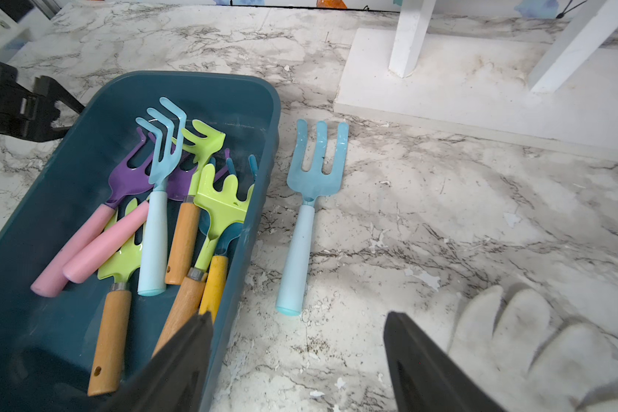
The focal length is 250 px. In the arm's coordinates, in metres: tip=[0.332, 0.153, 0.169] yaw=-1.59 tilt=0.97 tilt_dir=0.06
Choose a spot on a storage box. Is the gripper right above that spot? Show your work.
Storage box: at (203, 94)
Spot straight below the gripper: (311, 334)
Gap right in the image ≈ -0.128 m
Gap up in the image ≈ 0.249 m
Image right, in the arm's axes = (cos(yaw), sin(yaw)) = (cos(-1.59), sin(-1.59)) = (-0.019, -1.000)
Image up, in the arm's axes = (-sin(yaw), cos(yaw)) = (1.000, -0.019)
Move = gap right × image right + gap up × image up = -0.128 × (-0.019, -1.000) + 0.249 × (1.000, -0.019) = (0.251, 0.123) m
Goal = tip + move = (0.332, 0.153) + (0.251, 0.123) = (0.583, 0.276) m
Distance to move = √(0.251² + 0.123²) = 0.280 m
Lined up (within 0.02 m)? 0.280 ≥ 0.02, so no
